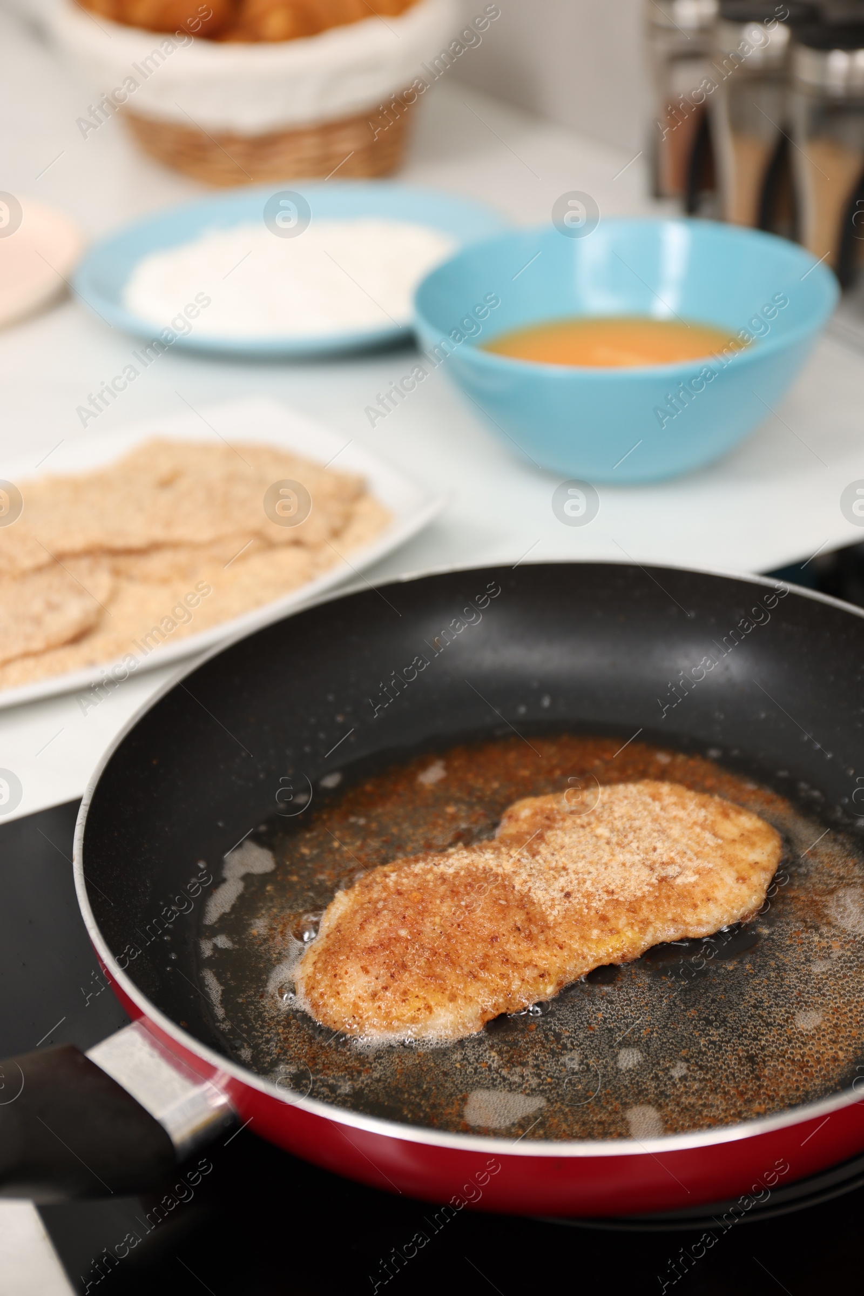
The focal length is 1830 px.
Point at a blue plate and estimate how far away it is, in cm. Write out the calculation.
Pixel: (248, 208)
Edge pixels: (73, 285), (500, 215)
Apparent size = √((500 - 73)² + (285 - 215)²) = 433 px
True size ≈ 19.7 cm
Distance = focal length × true size / apparent size = 1830 × 19.7 / 433 = 83.3 cm
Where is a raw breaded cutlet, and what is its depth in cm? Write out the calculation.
Pixel: (534, 907)
Edge pixels: (297, 989), (775, 830)
Apparent size = √((775 - 297)² + (989 - 830)²) = 504 px
True size ≈ 14.7 cm
Distance = focal length × true size / apparent size = 1830 × 14.7 / 504 = 53.4 cm
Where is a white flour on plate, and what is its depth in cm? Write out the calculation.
Pixel: (290, 277)
Edge pixels: (125, 293), (449, 254)
Apparent size = √((449 - 125)² + (293 - 254)²) = 326 px
True size ≈ 14.1 cm
Distance = focal length × true size / apparent size = 1830 × 14.1 / 326 = 79.2 cm
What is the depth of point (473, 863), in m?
0.542
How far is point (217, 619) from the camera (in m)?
0.621
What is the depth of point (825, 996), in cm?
51.4
